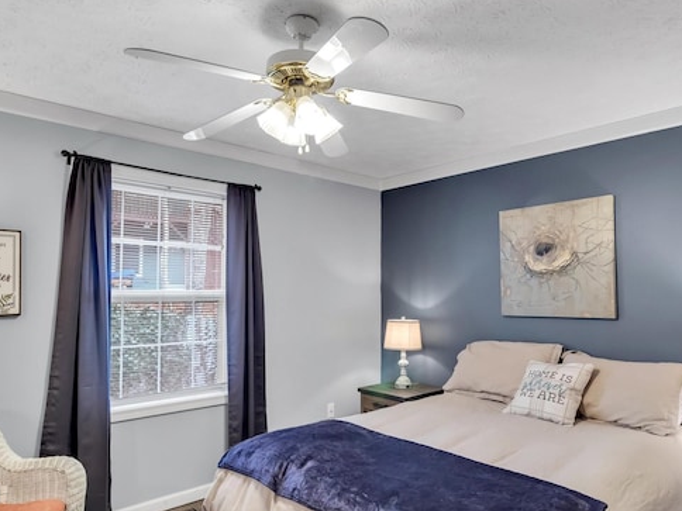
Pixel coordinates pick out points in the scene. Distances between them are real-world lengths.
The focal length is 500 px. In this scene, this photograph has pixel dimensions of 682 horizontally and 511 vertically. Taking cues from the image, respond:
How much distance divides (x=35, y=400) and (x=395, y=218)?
10.3 feet

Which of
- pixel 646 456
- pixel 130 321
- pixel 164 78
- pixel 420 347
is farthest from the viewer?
pixel 420 347

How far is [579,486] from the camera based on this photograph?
1.89 meters

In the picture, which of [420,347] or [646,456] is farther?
[420,347]

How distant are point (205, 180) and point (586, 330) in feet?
9.38

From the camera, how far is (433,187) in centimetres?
440

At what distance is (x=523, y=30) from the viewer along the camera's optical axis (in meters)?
2.12

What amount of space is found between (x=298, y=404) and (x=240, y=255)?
1322mm

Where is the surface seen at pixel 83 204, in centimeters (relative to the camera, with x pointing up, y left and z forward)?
(30, 154, 303)

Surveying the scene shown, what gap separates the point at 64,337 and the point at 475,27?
2.71 m

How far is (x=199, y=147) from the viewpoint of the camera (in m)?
3.59

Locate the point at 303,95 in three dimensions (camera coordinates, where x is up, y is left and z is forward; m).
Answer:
(0.63, 0.15, 1.99)

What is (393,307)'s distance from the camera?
466 centimetres

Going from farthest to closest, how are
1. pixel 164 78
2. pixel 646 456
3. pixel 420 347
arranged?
pixel 420 347 → pixel 164 78 → pixel 646 456

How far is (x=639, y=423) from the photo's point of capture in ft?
8.45

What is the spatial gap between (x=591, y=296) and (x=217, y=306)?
262 centimetres

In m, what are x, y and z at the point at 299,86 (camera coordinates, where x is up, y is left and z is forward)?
(0.66, 0.16, 1.97)

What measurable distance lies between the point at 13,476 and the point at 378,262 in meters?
3.24

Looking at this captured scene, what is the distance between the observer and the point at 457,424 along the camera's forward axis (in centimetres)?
276

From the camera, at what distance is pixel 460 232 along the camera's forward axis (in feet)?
13.7

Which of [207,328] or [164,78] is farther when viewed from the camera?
[207,328]

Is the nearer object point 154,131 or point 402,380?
point 154,131

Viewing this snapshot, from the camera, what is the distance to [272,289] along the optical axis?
393 cm
